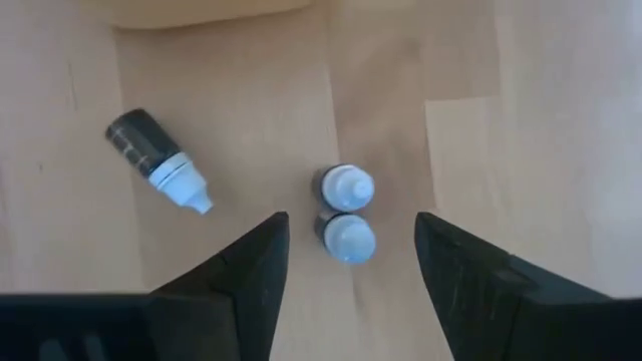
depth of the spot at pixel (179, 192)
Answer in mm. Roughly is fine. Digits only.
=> 132
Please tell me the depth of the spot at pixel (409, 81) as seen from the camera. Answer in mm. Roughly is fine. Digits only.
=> 167
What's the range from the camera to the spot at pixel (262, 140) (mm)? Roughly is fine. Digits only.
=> 152
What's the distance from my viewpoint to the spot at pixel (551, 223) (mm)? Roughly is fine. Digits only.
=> 182
